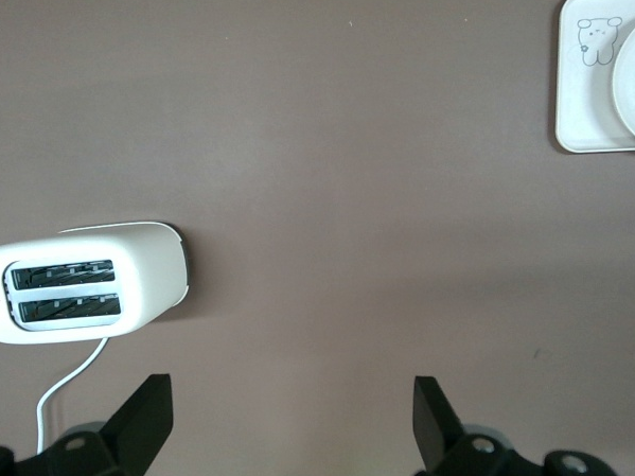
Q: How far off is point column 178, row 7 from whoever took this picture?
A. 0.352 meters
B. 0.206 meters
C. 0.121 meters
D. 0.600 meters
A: D
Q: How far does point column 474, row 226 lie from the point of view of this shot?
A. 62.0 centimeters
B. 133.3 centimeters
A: A
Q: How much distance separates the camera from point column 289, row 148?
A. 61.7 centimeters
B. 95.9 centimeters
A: A
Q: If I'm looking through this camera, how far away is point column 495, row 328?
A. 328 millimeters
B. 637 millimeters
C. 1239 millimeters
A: B
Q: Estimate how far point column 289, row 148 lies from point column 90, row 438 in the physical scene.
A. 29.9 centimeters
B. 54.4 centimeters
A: B
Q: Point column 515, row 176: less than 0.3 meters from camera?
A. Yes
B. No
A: B
